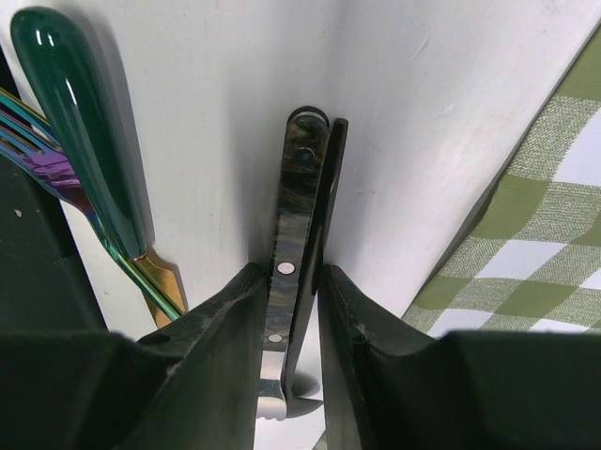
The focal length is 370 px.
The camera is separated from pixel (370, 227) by 0.13 m.
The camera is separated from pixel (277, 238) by 0.13 m.
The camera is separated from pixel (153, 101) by 0.10 m.
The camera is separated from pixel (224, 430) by 0.07 m.
